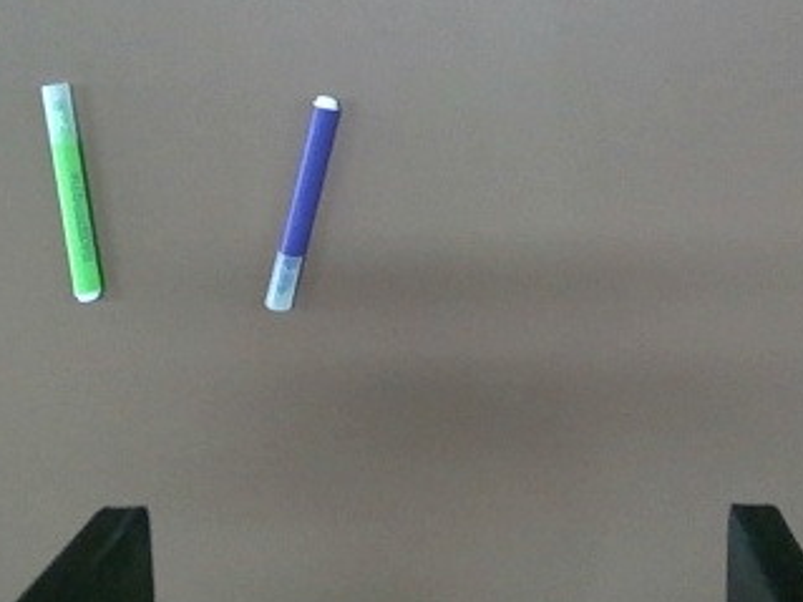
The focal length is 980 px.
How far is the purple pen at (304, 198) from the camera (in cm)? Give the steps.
Physical size ≈ 13.6 cm
Endpoints: (277, 312), (330, 96)
Size in pixels = √((330 - 277)² + (312 - 96)²) = 222 px
Depth = focal length · physical size / size in pixels = 980 · 13.6 / 222 = 60.0 cm
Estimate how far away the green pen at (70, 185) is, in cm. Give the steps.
Physical size ≈ 13.3 cm
Endpoints: (54, 83), (90, 302)
Size in pixels = √((90 - 54)² + (302 - 83)²) = 222 px
Depth = focal length · physical size / size in pixels = 980 · 13.3 / 222 = 58.7 cm
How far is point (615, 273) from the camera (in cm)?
59.1
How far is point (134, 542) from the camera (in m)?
0.146
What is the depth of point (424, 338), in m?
0.599
